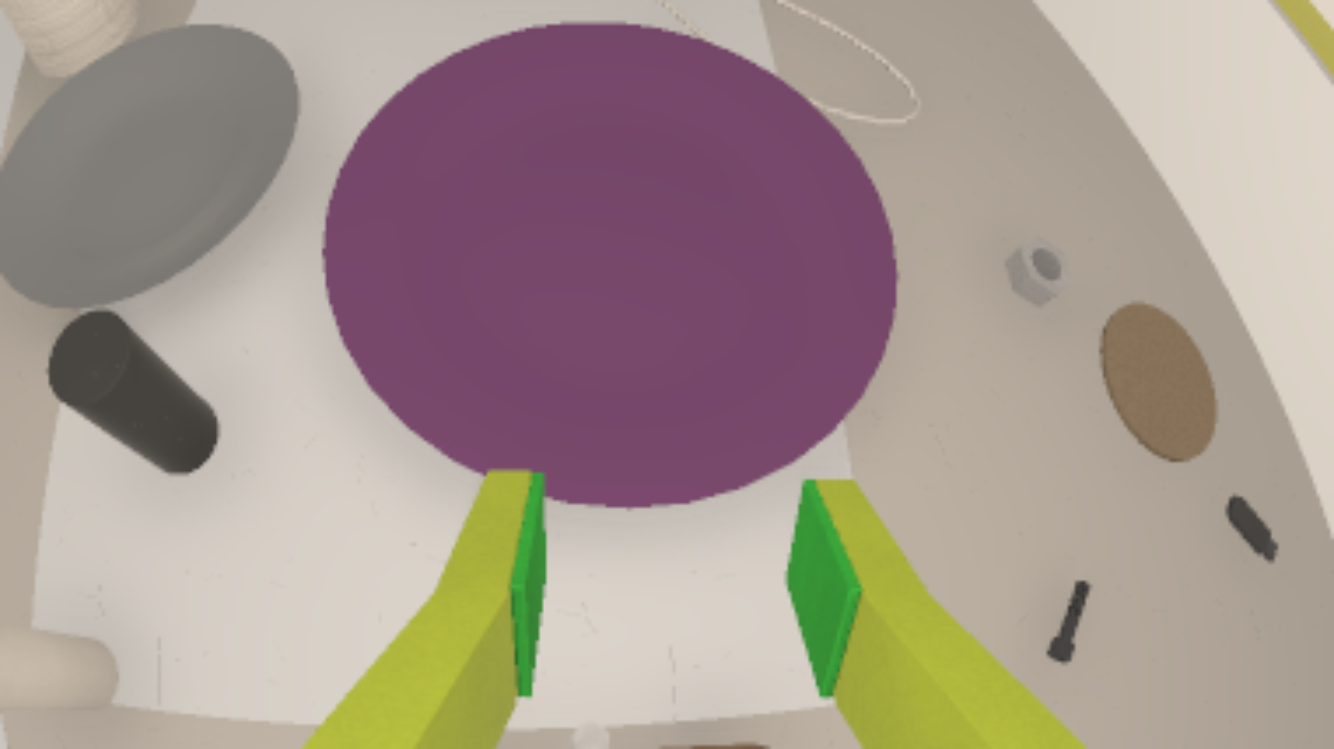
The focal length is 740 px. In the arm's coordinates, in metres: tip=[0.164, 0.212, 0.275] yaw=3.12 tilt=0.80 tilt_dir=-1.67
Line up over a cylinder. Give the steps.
Cylinder: at (131, 393)
Going straight down, the gripper lands at: (587, 620)
Gap right in the picture ~ -0.164 m
Gap up in the picture ~ 0.054 m
Picture right, in the arm's axes = (cos(yaw), sin(yaw)) = (cos(3.12), sin(3.12)) = (-1.000, 0.022)
Picture up, in the arm's axes = (-sin(yaw), cos(yaw)) = (-0.022, -1.000)
Move = gap right * picture right + gap up * picture up = -0.164 * (-1.000, 0.022) + 0.054 * (-0.022, -1.000) = (0.163, -0.058) m
Target = tip + move = (0.164, 0.212) + (0.163, -0.058) = (0.327, 0.154) m
Distance to move = sqrt(0.163**2 + (-0.058)**2) = 0.173 m
Lined up already (within 0.02 m)? 0.173 >= 0.02, so no
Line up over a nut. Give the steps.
Nut: at (1048, 267)
Going straight down, the gripper lands at: (587, 620)
Gap right in the picture ~ 0.248 m
Gap up in the picture ~ 0.187 m
Picture right, in the arm's axes = (cos(yaw), sin(yaw)) = (cos(3.12), sin(3.12)) = (-1.000, 0.022)
Picture up, in the arm's axes = (-sin(yaw), cos(yaw)) = (-0.022, -1.000)
Move = gap right * picture right + gap up * picture up = 0.248 * (-1.000, 0.022) + 0.187 * (-0.022, -1.000) = (-0.252, -0.182) m
Target = tip + move = (0.164, 0.212) + (-0.252, -0.182) = (-0.088, 0.030) m
Distance to move = sqrt((-0.252)**2 + (-0.182)**2) = 0.311 m
Lined up already (within 0.02 m)? 0.311 >= 0.02, so no
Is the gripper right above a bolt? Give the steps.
Bolt: at (1069, 624)
Going straight down, the gripper lands at: (587, 620)
Gap right in the picture ~ 0.221 m
Gap up in the picture ~ -0.007 m
Picture right, in the arm's axes = (cos(yaw), sin(yaw)) = (cos(3.12), sin(3.12)) = (-1.000, 0.022)
Picture up, in the arm's axes = (-sin(yaw), cos(yaw)) = (-0.022, -1.000)
Move = gap right * picture right + gap up * picture up = 0.221 * (-1.000, 0.022) + (-0.007) * (-0.022, -1.000) = (-0.221, 0.012) m
Target = tip + move = (0.164, 0.212) + (-0.221, 0.012) = (-0.057, 0.224) m
Distance to move = sqrt((-0.221)**2 + 0.012**2) = 0.221 m
Lined up (within 0.02 m)? 0.221 >= 0.02, so no
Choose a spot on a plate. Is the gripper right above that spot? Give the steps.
Plate: at (610, 264)
Going straight down, the gripper lands at: (587, 620)
Gap right in the picture ~ 0.004 m
Gap up in the picture ~ 0.157 m
Picture right, in the arm's axes = (cos(yaw), sin(yaw)) = (cos(3.12), sin(3.12)) = (-1.000, 0.022)
Picture up, in the arm's axes = (-sin(yaw), cos(yaw)) = (-0.022, -1.000)
Move = gap right * picture right + gap up * picture up = 0.004 * (-1.000, 0.022) + 0.157 * (-0.022, -1.000) = (-0.007, -0.157) m
Target = tip + move = (0.164, 0.212) + (-0.007, -0.157) = (0.157, 0.055) m
Distance to move = sqrt((-0.007)**2 + (-0.157)**2) = 0.157 m
Lined up (within 0.02 m)? 0.157 >= 0.02, so no
